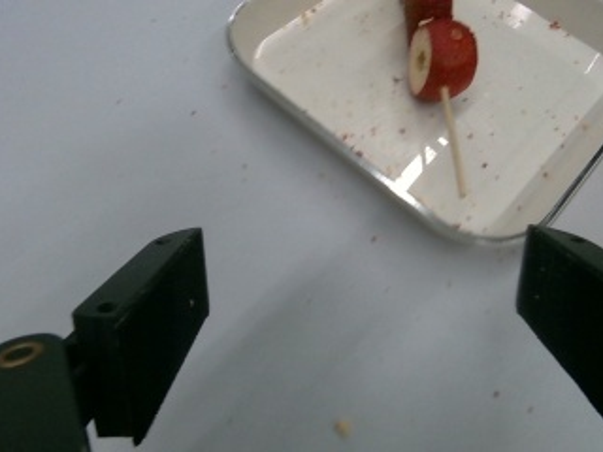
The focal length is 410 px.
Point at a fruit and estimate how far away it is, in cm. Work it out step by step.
Pixel: (443, 51)
Edges: (409, 59), (477, 59)
Size in the image = 477 - 409 = 68 px
Actual size ~ 2.7 cm
Depth = focal length * actual size / size in the image = 410 * 2.7 / 68 = 16.3 cm
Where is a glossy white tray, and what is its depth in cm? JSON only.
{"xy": [571, 61], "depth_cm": 19.4}
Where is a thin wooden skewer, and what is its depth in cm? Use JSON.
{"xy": [443, 89], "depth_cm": 16.1}
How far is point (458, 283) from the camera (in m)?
0.147
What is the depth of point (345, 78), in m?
0.180
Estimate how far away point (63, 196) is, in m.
0.152
